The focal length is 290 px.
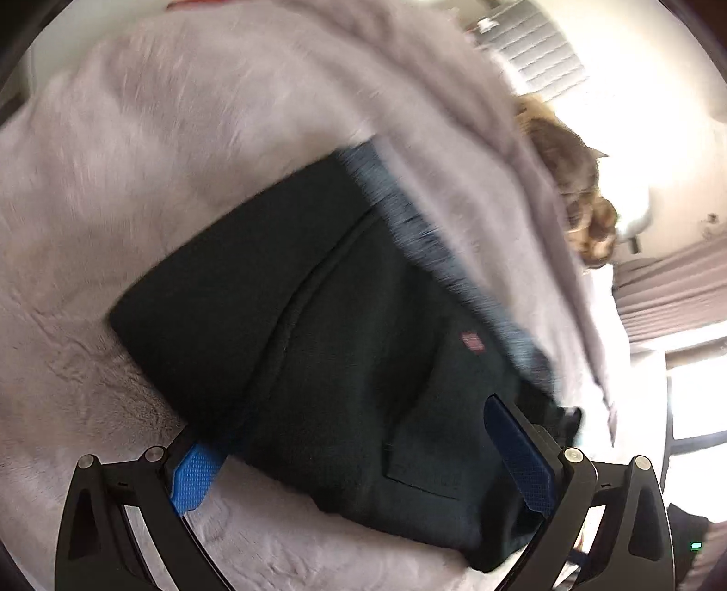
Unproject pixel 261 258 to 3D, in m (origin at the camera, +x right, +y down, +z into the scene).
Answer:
(-0.044, -0.017, 0.119)

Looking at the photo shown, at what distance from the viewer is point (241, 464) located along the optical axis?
3.86 inches

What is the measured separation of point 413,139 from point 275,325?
0.196m

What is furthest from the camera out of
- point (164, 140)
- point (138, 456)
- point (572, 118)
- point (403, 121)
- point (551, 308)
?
point (572, 118)

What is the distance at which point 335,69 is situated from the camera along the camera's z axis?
18.5cm

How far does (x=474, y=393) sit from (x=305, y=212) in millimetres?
157

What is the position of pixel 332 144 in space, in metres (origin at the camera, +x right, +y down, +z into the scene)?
(-0.020, -0.098, 0.167)

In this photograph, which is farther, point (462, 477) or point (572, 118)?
point (572, 118)

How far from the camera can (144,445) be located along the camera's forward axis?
0.246ft

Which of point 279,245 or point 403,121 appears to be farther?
point 403,121

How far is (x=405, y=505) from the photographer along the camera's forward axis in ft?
0.432

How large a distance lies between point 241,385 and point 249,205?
0.080 meters

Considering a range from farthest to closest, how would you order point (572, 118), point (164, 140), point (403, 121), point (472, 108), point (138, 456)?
point (572, 118) > point (472, 108) > point (403, 121) > point (164, 140) > point (138, 456)

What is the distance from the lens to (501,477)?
18.9 cm

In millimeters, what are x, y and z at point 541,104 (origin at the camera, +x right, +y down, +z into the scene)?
(389, -428, 433)

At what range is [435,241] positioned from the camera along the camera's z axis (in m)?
0.194

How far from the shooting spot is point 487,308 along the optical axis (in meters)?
0.211

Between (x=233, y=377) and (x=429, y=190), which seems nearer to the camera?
(x=233, y=377)

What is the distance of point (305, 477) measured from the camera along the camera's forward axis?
0.345ft

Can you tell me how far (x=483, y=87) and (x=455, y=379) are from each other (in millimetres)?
378

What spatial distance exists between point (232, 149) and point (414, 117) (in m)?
0.179

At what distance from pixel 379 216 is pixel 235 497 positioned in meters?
0.164

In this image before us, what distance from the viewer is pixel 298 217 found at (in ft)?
0.439
